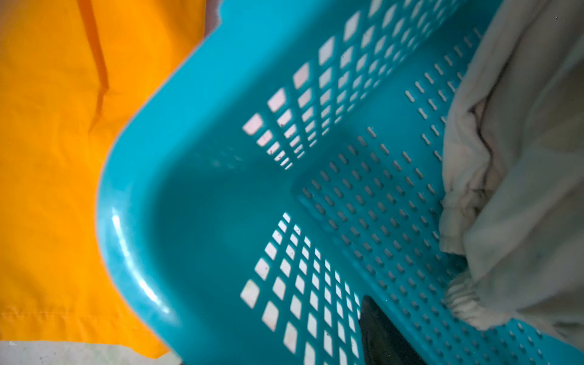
Compute the depth of the point at 77,312 in camera coordinates.
Answer: about 15.8 cm
Distance between the point at 170,28 and the point at 482,203 please
Answer: about 21.2 cm
depth from camera for the point at 482,203
Answer: about 12.6 cm
